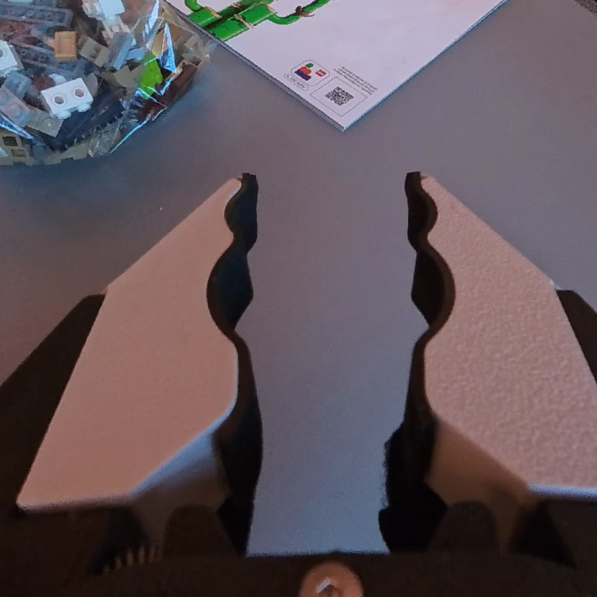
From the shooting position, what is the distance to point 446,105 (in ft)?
0.923

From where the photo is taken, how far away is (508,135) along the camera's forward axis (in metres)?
0.274

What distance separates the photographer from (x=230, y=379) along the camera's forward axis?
0.080m

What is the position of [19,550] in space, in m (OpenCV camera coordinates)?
(-0.029, 0.026, 0.065)

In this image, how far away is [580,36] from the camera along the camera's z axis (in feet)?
1.031

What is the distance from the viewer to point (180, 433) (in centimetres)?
7.4

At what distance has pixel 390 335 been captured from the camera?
0.223 metres

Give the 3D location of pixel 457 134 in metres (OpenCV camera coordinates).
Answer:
(0.086, -0.089, 0.272)

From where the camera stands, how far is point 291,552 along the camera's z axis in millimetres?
192

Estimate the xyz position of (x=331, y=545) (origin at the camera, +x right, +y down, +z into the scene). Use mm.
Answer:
(13, 79, 191)

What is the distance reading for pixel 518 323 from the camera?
0.279 ft

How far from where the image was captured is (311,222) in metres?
0.245
